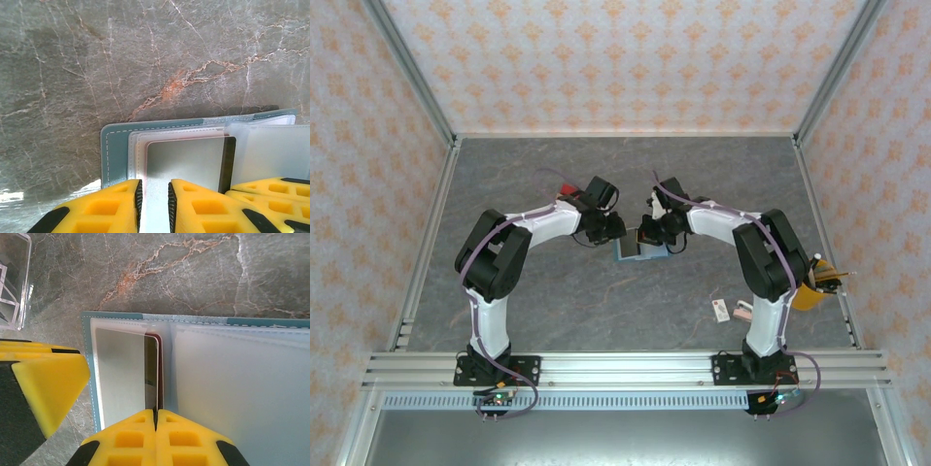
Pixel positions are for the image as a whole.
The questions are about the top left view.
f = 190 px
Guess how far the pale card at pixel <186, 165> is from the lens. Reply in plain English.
Somewhere near 0.111 m.
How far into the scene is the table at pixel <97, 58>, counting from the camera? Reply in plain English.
The camera is 0.085 m from the table at pixel <97, 58>.
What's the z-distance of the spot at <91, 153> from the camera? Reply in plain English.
Somewhere near 0.094 m.
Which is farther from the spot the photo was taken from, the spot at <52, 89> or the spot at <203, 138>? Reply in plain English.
The spot at <203, 138>, I'd say.
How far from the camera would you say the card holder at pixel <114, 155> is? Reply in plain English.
That's 0.098 m.
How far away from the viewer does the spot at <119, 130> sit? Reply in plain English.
Around 0.097 m.
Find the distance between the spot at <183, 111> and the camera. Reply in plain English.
Its depth is about 0.114 m.
